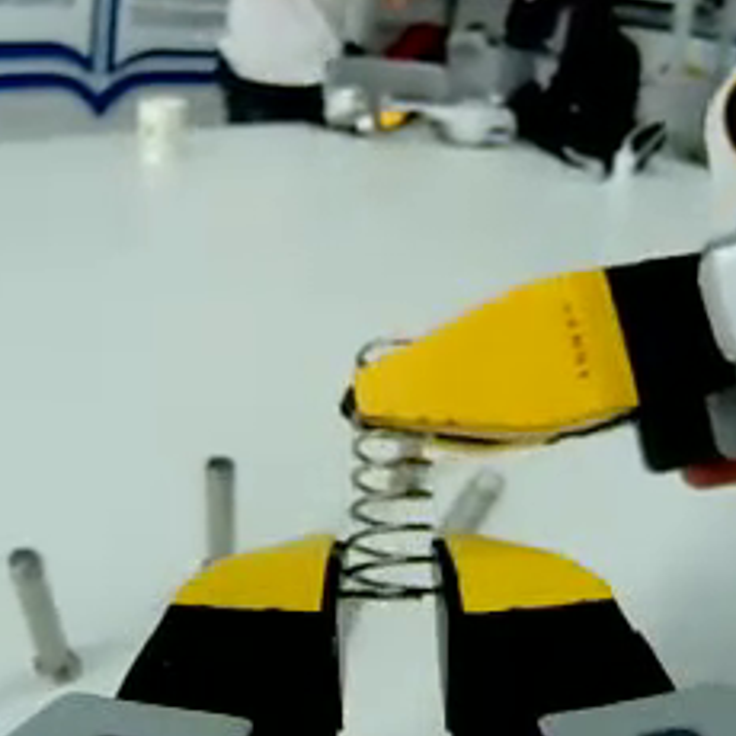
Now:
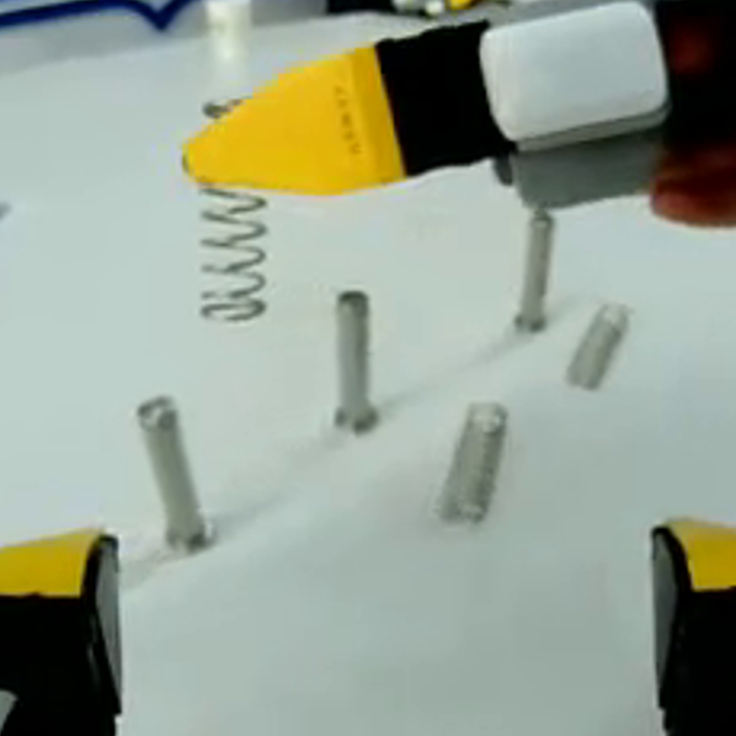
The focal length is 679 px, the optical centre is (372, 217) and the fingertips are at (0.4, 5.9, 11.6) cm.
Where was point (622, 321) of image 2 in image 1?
[496, 487]
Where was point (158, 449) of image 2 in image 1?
[25, 592]
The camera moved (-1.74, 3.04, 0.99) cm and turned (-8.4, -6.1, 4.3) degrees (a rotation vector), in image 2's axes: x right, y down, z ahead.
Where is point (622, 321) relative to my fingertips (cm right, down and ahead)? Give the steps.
Match in image 1: (496, 487)
Lens distortion: too large to triangulate
Depth ~ 30.9 cm
Right of the camera ~ 12.0 cm
Down from the camera ~ 5.0 cm
From the fingertips = (right, down, depth) - fingertips = (12.0, 5.0, 30.9) - (0.4, 5.9, 11.6) = (11.6, -0.9, 19.3) cm
Between the fingers? no
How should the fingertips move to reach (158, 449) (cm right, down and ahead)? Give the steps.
Match in image 1: (25, 592)
Lens distortion: too large to triangulate
Depth ~ 18.2 cm
Right of the camera ~ -6.2 cm
Down from the camera ~ 6.7 cm
From the fingertips = (right, down, depth) - fingertips = (-6.2, 6.7, 18.2) - (0.4, 5.9, 11.6) = (-6.6, 0.8, 6.6) cm
Between the fingers? no
